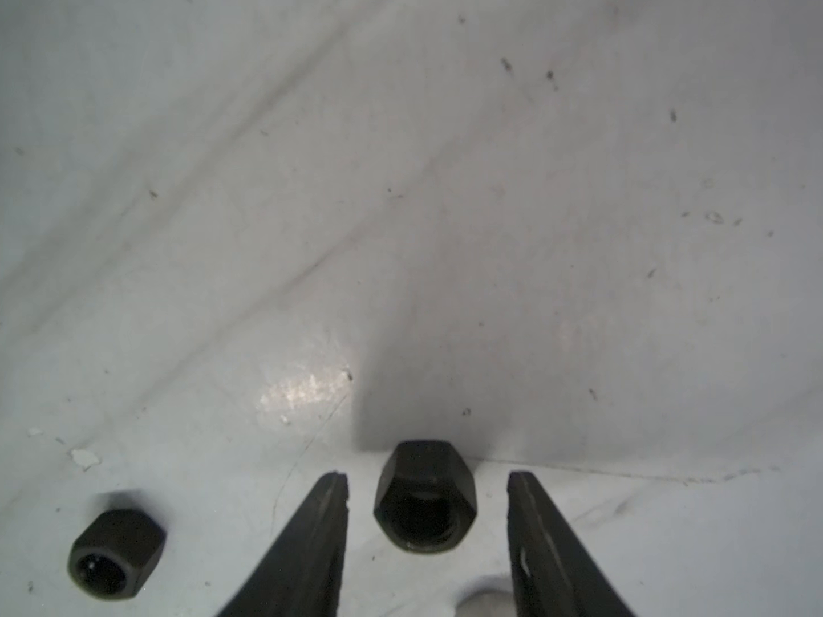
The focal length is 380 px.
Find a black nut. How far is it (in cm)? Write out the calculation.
Position in the image: (425, 504)
Edges: (376, 496), (475, 496)
Span in pixels = 475 − 376 = 99 px
Physical span ≈ 2.4 cm
Distance from the camera = focal length × physical span / span in pixels = 380 × 2.4 / 99 = 9.2 cm
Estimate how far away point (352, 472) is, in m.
0.109
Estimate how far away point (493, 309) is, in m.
0.093
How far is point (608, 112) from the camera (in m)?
0.080
